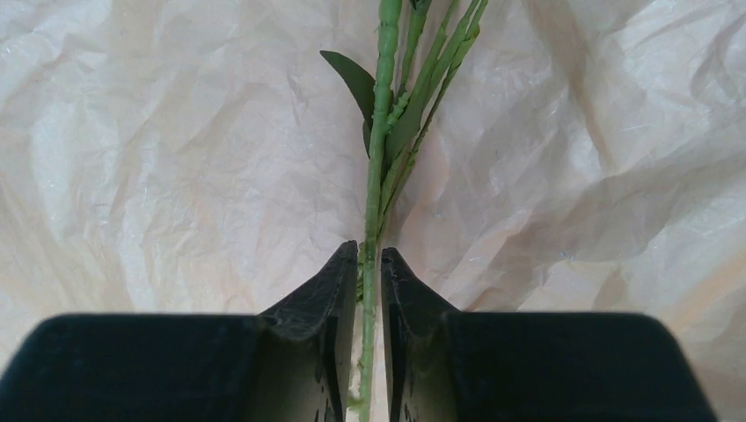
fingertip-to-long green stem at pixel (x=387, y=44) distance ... 7.7 cm
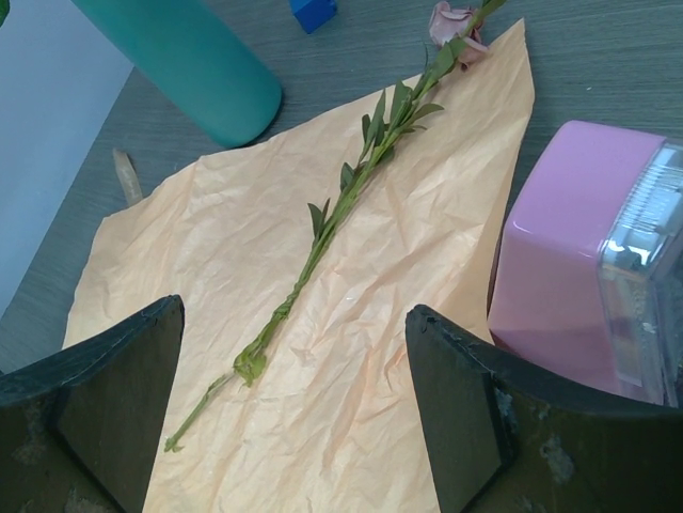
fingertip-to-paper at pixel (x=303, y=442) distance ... 22.9 cm
